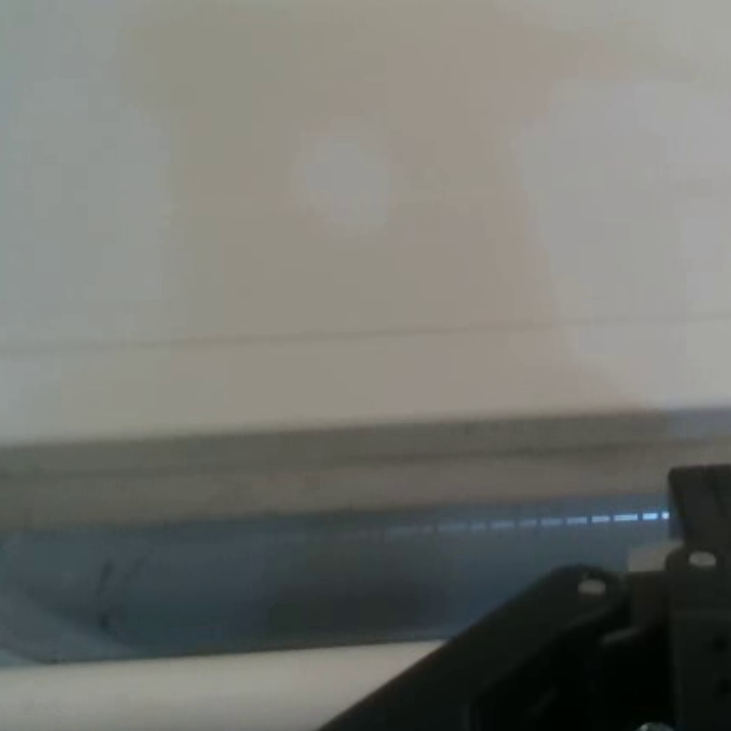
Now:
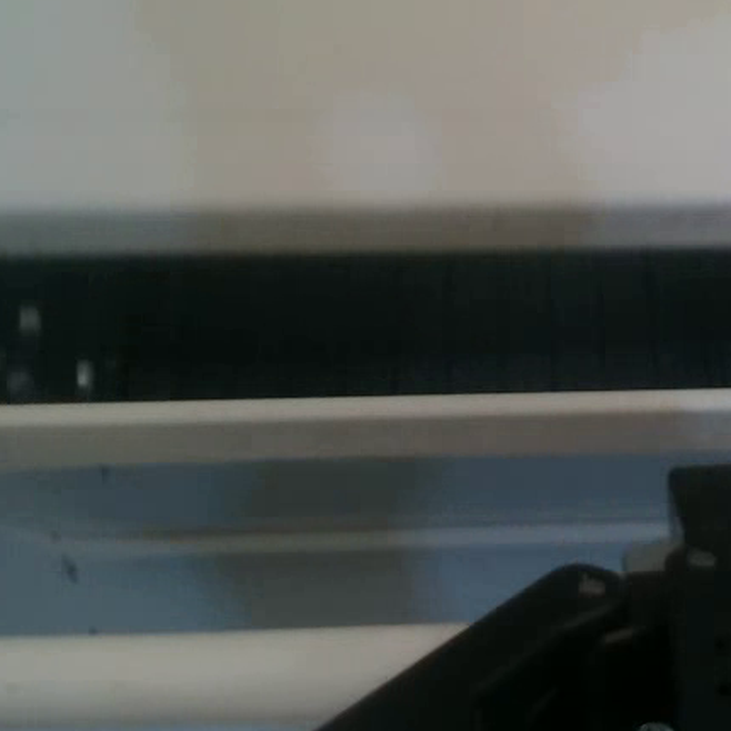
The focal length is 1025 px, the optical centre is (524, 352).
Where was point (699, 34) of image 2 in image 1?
[652, 252]
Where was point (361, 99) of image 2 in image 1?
[342, 326]
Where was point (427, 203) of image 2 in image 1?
[406, 424]
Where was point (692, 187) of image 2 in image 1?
[651, 400]
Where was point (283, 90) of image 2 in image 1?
[269, 321]
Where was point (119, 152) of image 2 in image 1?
[118, 387]
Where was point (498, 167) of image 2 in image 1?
[471, 387]
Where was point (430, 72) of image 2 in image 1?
[406, 297]
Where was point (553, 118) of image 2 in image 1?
[520, 337]
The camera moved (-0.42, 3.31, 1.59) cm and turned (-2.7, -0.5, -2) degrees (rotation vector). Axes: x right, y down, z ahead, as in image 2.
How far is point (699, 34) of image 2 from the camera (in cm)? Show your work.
Same point in image 1: (652, 252)
Lens distortion: small
Without the rotation = (652, 252) rotated by (2.7, 0.5, 2) degrees = (666, 208)
Disparity in y = 208 - 34 = 174 px
Pixels from centre = 208 - 352 = -144 px
Depth = (focal length * move down - pixels from centre * move ahead) / disparity = (1025 * 3.31 - (-144) * 1.59) / 174 = (3392.75 - (-228.96)) / 174 = 3621.71 / 174 = 20.8 cm
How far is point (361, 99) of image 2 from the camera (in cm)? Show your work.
Same point in image 1: (342, 326)
Lens distortion: small
Without the rotation = (342, 326) rotated by (2.7, 0.5, 2) degrees = (353, 271)
Disparity in y = 271 - 99 = 172 px
Pixels from centre = 271 - 352 = -81 px
Depth = (focal length * move down - pixels from centre * move ahead) / disparity = (1025 * 3.31 - (-81) * 1.59) / 172 = (3392.75 - (-128.79)) / 172 = 3521.54 / 172 = 20.5 cm
